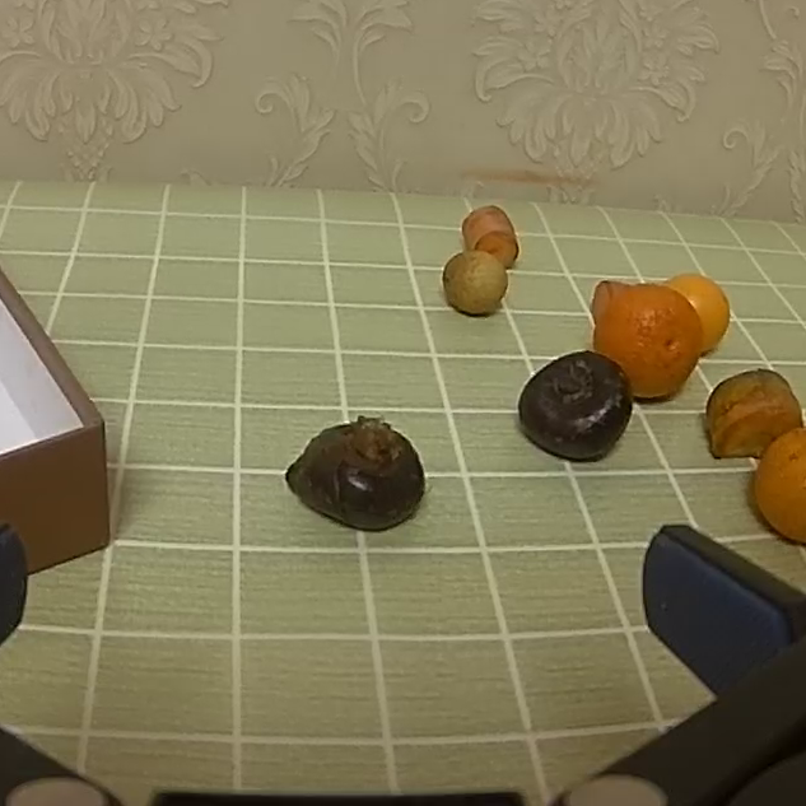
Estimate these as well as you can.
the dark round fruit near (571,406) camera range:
316 mm
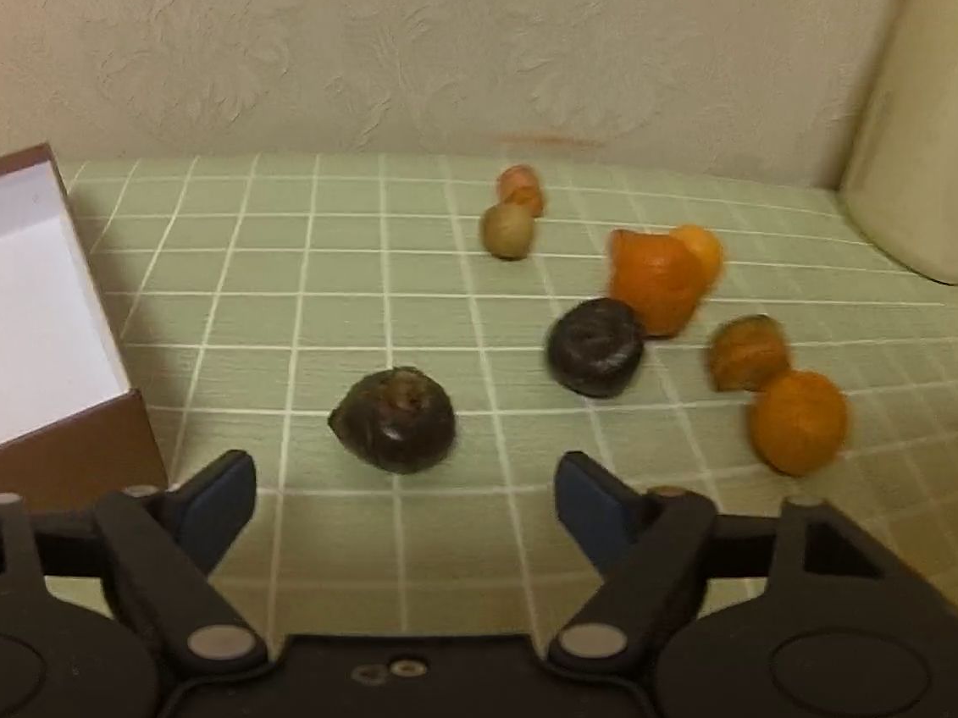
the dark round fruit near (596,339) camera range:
229 mm
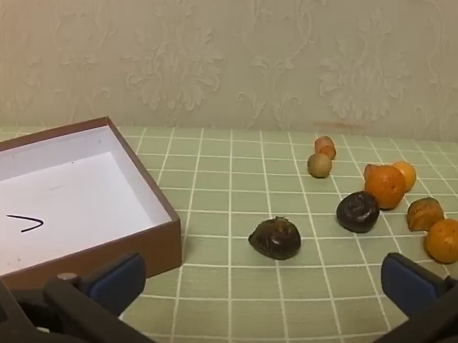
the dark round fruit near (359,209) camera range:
319 mm
